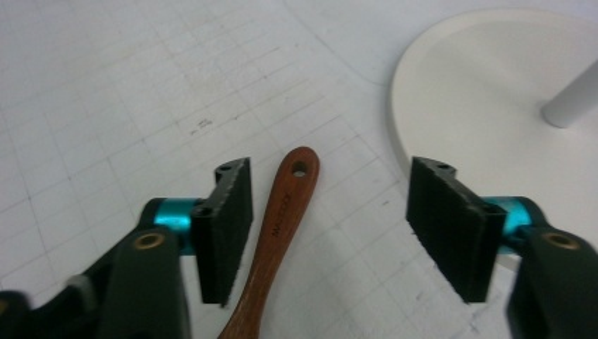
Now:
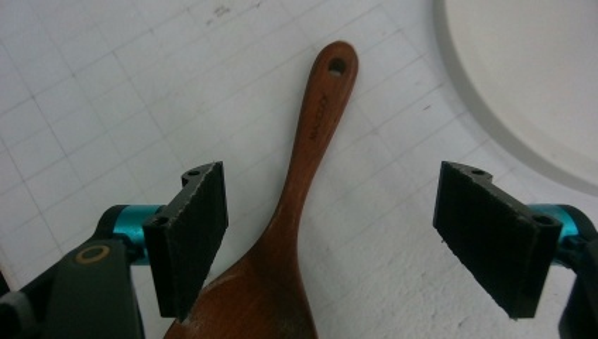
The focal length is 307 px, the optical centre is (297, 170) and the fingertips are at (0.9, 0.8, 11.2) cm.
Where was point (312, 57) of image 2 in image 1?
[279, 160]
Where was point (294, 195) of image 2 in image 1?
[255, 291]
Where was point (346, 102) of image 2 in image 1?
[308, 200]
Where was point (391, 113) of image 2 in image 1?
[352, 209]
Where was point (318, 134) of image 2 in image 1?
[280, 231]
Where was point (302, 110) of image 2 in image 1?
[267, 209]
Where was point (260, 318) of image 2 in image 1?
out of view
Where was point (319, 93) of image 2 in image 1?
[282, 193]
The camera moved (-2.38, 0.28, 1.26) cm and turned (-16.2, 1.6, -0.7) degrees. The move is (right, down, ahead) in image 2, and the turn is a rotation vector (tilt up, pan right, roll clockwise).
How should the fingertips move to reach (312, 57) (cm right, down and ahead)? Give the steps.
In image 1: (279, 160)
Lens distortion: small
Corrected for the turn = (279, 160) rotated by (16.2, -1.6, 0.7) degrees = (270, 69)
Shift in x = 270 - 312 = -42 px
Pixels from centre = 270 - 297 = -27 px
Depth = (focal length * move right - pixels from centre * move ahead) / shift = (307 * (-2.38) - (-27) * 1.26) / (-42) = (-730.66 - (-34.02)) / (-42) = -696.64 / (-42) = 16.6 cm
Right of the camera = (x - centre x) * depth / focal length = (312 - 297) * 16.6 / 307 = 0.8 cm
Down from the camera = (y - centre y) * depth / focal length = (57 - 170) * 16.6 / 307 = -6.1 cm
From the fingertips = (right, down, depth) - fingertips = (0.8, -6.1, 16.6) - (0.9, 0.8, 11.2) = (-0.1, -6.9, 5.4) cm
Between the fingers? no
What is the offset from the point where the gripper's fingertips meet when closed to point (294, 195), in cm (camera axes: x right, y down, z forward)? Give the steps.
In image 1: (255, 291)
Lens distortion: small
Corrected for the turn = (255, 291) rotated by (16.2, -1.6, 0.7) degrees = (248, 198)
Shift in x = 248 - 294 = -46 px
Pixels from centre = 248 - 297 = -49 px
Depth = (focal length * move right - pixels from centre * move ahead) / shift = (307 * (-2.38) - (-49) * 1.26) / (-46) = (-730.66 - (-61.74)) / (-46) = -668.92 / (-46) = 14.5 cm
Right of the camera = (x - centre x) * depth / focal length = (294 - 297) * 14.5 / 307 = -0.1 cm
Down from the camera = (y - centre y) * depth / focal length = (195 - 170) * 14.5 / 307 = 1.2 cm
From the fingertips = (right, down, depth) - fingertips = (-0.1, 1.2, 14.5) - (0.9, 0.8, 11.2) = (-1.0, 0.4, 3.3) cm
Between the fingers? no
